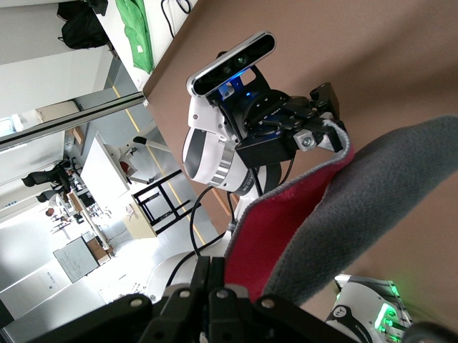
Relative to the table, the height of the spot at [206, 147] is 35.0 centimetres.
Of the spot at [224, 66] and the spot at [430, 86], the spot at [224, 66] is higher.
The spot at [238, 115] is 34.4 centimetres above the table.
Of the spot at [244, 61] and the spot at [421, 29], the spot at [244, 61] is higher.
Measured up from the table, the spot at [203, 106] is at 35.3 centimetres.
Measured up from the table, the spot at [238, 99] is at 32.9 centimetres.
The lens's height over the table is 58.8 centimetres.
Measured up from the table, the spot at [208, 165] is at 35.5 centimetres.
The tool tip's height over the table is 53.3 centimetres.
